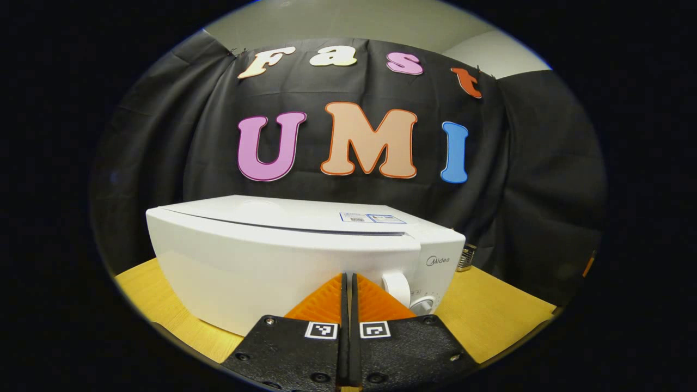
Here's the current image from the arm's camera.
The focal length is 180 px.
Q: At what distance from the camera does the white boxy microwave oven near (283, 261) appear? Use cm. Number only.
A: 13.2
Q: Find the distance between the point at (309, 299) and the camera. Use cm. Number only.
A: 9.7
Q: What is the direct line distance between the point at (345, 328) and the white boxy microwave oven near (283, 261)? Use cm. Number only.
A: 8.5
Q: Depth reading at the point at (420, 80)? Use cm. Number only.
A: 54.9
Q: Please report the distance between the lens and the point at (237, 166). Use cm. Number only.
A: 58.1
